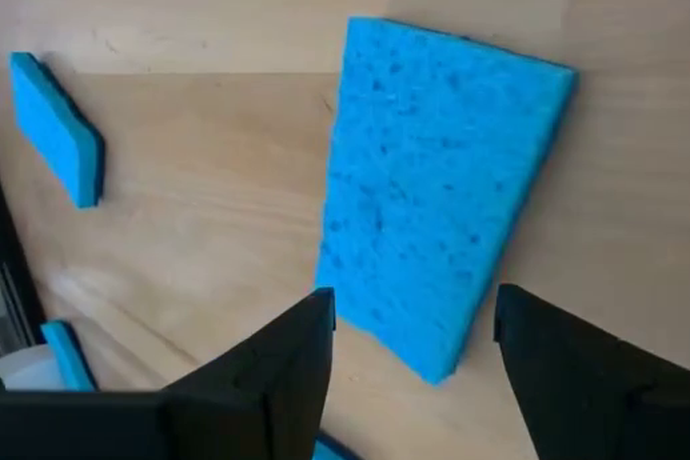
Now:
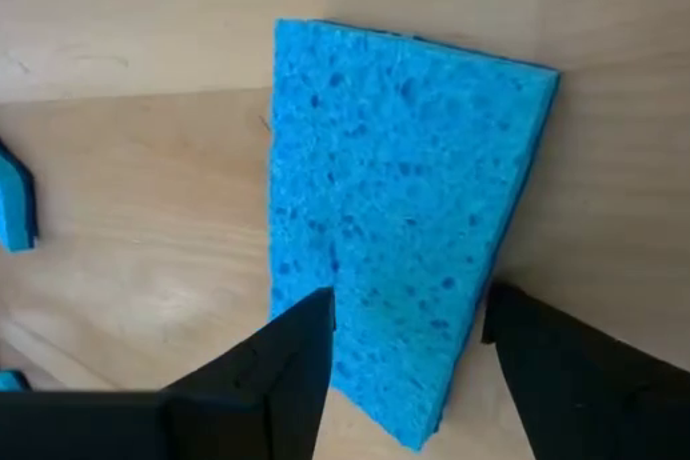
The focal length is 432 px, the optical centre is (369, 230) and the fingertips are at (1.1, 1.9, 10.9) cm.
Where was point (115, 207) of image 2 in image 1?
[184, 169]
